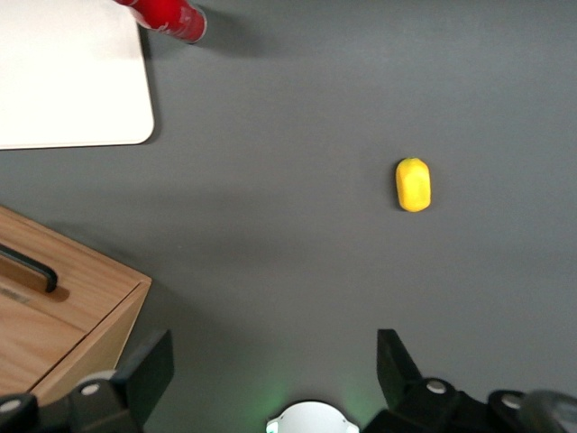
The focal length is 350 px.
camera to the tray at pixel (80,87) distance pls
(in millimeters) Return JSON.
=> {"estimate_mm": 517}
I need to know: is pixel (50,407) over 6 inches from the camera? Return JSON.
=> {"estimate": false}
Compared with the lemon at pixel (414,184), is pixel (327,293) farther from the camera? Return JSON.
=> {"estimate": true}
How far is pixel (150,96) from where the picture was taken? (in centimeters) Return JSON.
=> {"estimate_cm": 51.6}
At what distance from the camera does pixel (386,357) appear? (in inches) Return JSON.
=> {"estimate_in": 4.8}
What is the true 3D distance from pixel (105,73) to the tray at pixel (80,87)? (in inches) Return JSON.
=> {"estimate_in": 1.8}
